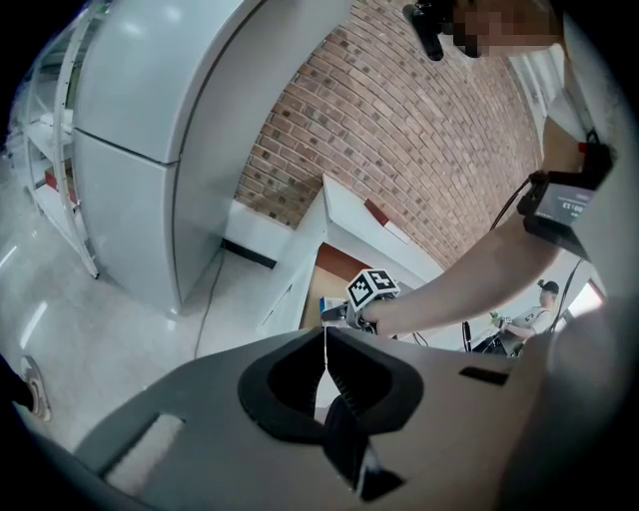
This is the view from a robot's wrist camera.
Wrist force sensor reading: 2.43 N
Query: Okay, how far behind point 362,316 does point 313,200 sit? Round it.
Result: roughly 0.57 m
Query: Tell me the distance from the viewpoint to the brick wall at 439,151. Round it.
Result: roughly 0.68 m
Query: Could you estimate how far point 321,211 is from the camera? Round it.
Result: roughly 0.50 m
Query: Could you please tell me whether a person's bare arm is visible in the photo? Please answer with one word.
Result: Yes
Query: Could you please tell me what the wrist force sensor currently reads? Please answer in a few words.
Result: 2.43 N
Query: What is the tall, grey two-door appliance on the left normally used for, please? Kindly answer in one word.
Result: Refrigeration
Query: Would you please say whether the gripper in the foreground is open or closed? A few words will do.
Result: It looks closed
